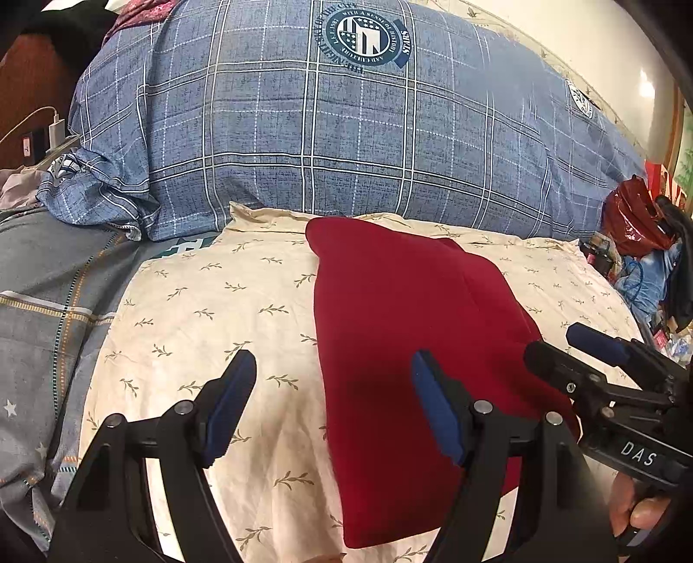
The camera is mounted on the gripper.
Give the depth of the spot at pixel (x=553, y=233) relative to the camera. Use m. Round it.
Around 0.43 m.

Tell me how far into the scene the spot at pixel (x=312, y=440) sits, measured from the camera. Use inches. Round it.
Around 6 in.

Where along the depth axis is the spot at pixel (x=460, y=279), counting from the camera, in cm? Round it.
Around 20 cm.

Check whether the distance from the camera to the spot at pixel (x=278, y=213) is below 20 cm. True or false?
False.

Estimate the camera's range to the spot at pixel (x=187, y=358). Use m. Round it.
Around 0.19 m.

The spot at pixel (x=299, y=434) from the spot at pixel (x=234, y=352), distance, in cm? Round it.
Around 9 cm.

